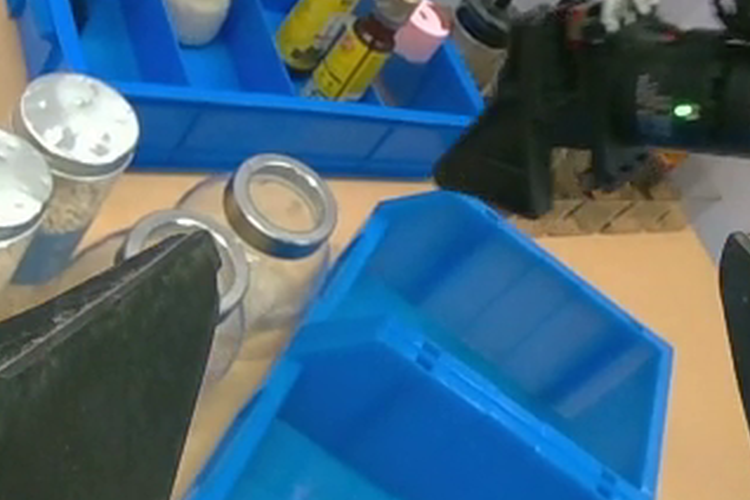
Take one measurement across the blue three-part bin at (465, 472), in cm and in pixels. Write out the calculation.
True size ~ 25.8 cm
Endpoints: (221, 438), (653, 499)
Size in pixels = sqrt((653 - 221)**2 + (499 - 438)**2) = 436 px
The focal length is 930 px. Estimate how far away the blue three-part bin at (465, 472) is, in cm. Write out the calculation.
Depth = focal length * true size / size in pixels = 930 * 25.8 / 436 = 55.0 cm
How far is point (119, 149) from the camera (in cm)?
44.6
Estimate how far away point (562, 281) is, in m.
0.669
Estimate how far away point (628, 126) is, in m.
0.449
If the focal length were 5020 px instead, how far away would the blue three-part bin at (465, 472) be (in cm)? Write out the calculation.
Depth = focal length * true size / size in pixels = 5020 * 25.8 / 436 = 297.1 cm
